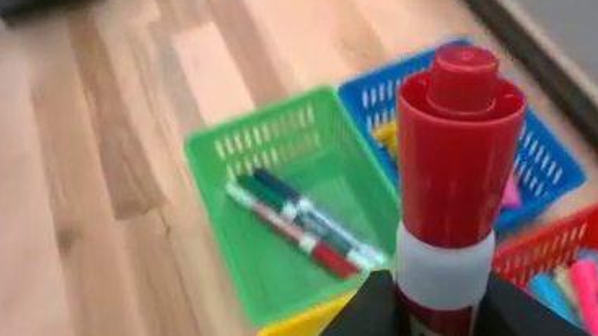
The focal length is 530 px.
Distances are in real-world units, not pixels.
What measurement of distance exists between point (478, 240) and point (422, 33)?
1.449 ft

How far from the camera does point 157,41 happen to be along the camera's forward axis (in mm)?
530

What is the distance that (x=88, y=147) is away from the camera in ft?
1.529

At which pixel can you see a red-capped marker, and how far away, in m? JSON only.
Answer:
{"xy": [448, 180], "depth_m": 0.072}

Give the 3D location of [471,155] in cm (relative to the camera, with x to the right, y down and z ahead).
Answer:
(2.3, -0.2, 6.9)

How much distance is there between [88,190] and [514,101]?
41.6 centimetres

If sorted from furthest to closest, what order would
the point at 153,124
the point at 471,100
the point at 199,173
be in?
the point at 153,124, the point at 199,173, the point at 471,100

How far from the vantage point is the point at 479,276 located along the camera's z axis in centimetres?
8.3

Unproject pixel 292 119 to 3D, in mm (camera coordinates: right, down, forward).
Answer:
(-3, -35, 399)

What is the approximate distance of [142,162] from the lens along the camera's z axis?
448 millimetres

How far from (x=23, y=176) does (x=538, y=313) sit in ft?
1.498

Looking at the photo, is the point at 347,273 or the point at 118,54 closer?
the point at 347,273

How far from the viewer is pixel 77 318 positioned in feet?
1.238

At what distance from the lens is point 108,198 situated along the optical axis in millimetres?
433

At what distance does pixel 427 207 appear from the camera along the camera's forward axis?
3.01 inches

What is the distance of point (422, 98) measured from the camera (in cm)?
7.3

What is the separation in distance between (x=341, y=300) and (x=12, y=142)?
0.332 m

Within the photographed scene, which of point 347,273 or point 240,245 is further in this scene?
point 240,245
